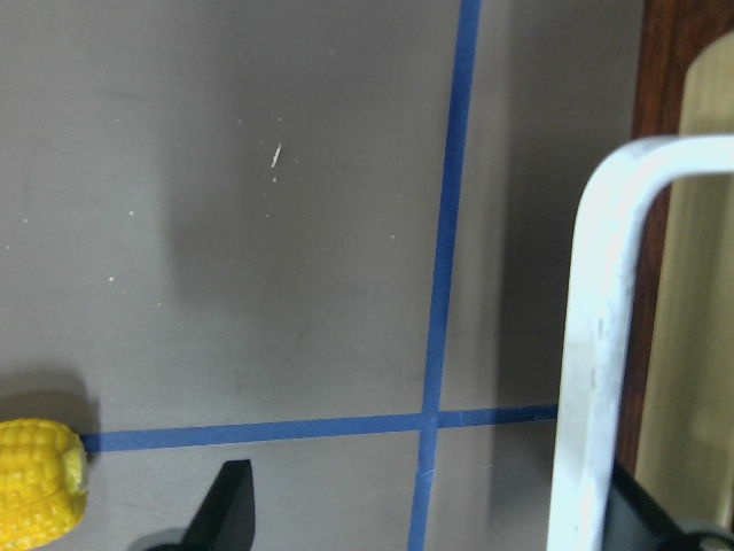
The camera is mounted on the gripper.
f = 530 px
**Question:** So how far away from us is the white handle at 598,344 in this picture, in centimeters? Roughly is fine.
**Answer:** The camera is 14 centimeters from the white handle at 598,344.

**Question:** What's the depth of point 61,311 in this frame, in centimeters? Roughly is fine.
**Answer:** 23 centimeters.

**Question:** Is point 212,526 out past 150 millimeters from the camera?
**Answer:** no

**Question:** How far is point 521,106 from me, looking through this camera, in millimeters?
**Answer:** Looks like 256 millimeters.

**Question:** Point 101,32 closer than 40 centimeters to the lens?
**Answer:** yes

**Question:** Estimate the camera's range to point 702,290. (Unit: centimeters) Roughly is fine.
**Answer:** That's 19 centimeters.

